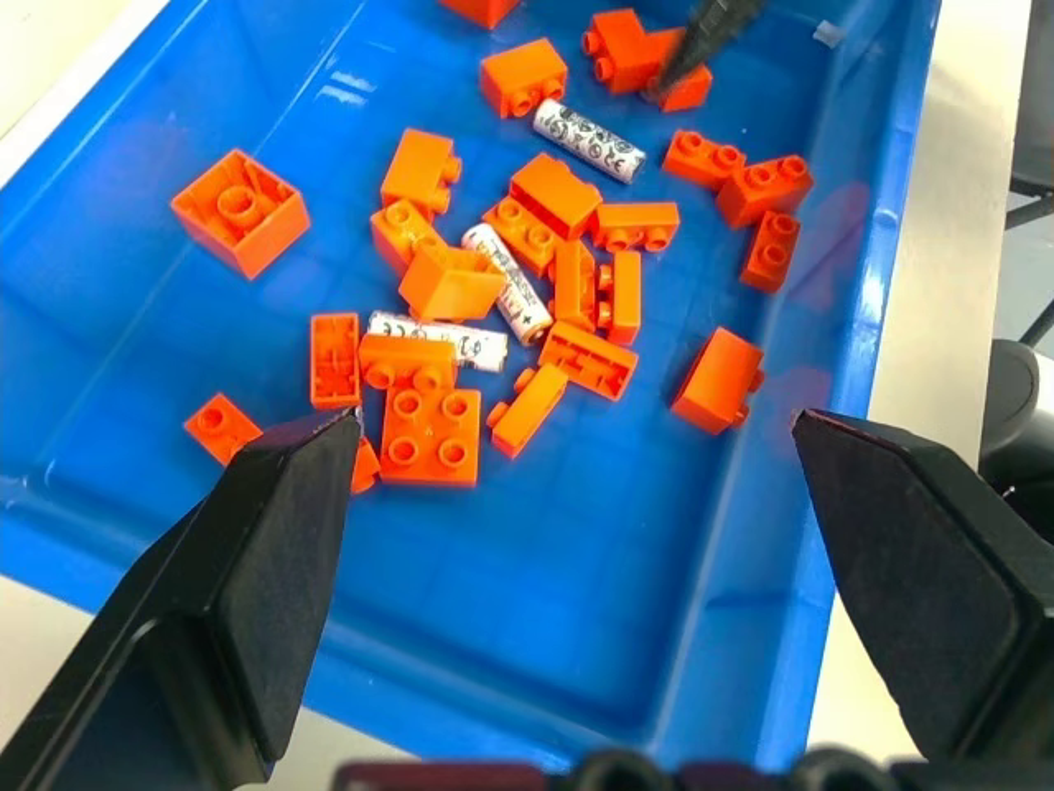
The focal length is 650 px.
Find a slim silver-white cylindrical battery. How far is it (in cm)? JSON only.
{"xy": [613, 155], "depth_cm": 24.8}
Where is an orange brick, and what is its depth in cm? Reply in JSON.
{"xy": [727, 374], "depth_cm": 21.3}
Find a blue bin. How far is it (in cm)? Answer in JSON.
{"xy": [628, 589], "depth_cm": 19.8}
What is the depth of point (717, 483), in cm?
21.2
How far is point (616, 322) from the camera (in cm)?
21.6
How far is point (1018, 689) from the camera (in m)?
0.06
